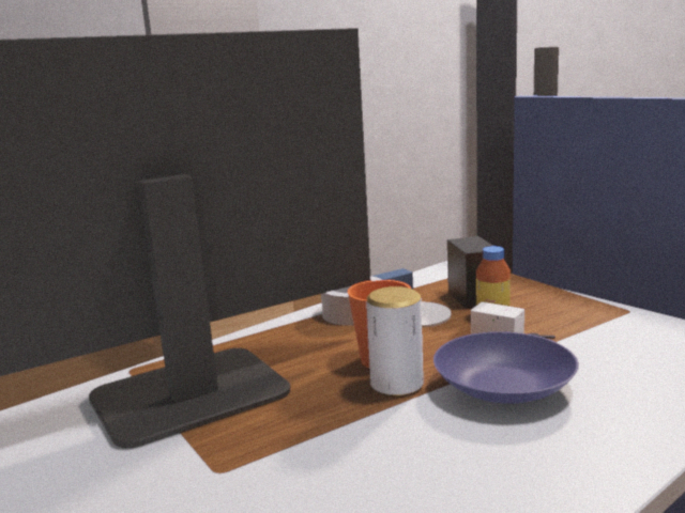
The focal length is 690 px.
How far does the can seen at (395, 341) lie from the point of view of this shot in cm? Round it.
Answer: 81 cm
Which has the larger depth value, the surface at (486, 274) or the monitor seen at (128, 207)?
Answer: The surface at (486, 274)
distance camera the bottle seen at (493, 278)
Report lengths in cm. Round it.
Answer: 101 cm
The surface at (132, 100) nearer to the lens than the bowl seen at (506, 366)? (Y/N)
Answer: Y
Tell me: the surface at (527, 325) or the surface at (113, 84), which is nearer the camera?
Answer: The surface at (113, 84)
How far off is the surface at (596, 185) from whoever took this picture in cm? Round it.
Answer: 132 cm
